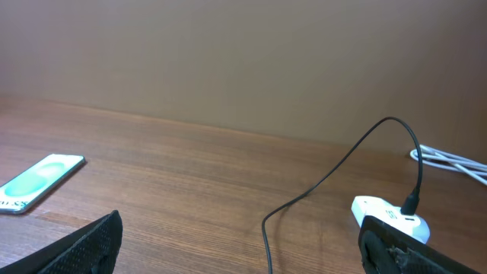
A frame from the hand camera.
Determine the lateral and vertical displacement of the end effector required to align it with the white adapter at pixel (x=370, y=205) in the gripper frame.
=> The sideways and vertical offset from the gripper's axis to the white adapter at pixel (x=370, y=205) is 0.188 m to the right and 0.170 m down.
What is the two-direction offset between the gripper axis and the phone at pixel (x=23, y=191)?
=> Aligning the claw with the phone at pixel (x=23, y=191) in the tool frame takes 0.325 m to the left and 0.154 m down.
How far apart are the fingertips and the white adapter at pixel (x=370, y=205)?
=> The white adapter at pixel (x=370, y=205) sits 0.332 m from the gripper's fingertips.
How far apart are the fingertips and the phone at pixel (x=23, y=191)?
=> The phone at pixel (x=23, y=191) sits 0.422 m from the gripper's fingertips.
